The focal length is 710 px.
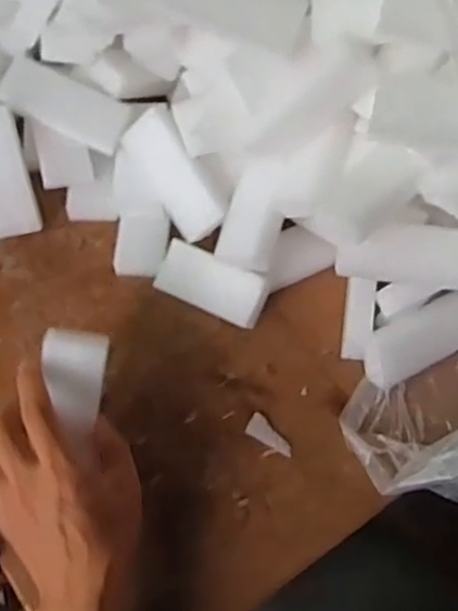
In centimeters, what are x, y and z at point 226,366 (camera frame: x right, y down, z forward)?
(-0.1, 5.0, 57.3)

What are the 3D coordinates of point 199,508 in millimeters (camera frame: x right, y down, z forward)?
(-21, 150, 522)

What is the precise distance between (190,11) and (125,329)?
0.246m

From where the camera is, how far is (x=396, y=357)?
53.7 centimetres

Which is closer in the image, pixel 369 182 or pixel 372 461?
pixel 369 182

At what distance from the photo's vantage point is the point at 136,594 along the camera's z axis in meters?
0.480

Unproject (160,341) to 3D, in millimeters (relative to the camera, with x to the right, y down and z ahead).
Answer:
(-55, 30, 581)

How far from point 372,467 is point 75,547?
222 mm

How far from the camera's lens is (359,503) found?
0.532 meters

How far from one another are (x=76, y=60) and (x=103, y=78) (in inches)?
1.18

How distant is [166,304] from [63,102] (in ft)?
0.602

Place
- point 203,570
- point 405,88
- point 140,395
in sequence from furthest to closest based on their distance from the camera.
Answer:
1. point 140,395
2. point 203,570
3. point 405,88

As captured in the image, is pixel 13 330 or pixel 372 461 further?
pixel 13 330

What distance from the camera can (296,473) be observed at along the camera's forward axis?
1.765 ft

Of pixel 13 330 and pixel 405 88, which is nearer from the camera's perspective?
pixel 405 88

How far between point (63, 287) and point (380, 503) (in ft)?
1.012

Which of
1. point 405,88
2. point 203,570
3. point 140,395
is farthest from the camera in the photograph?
point 140,395

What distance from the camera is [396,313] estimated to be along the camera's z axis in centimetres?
54.2

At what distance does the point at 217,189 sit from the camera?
0.570 metres

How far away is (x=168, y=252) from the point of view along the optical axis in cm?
58.4

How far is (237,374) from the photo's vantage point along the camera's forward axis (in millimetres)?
570

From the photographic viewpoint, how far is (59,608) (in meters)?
0.436

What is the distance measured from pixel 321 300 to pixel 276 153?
5.46 inches
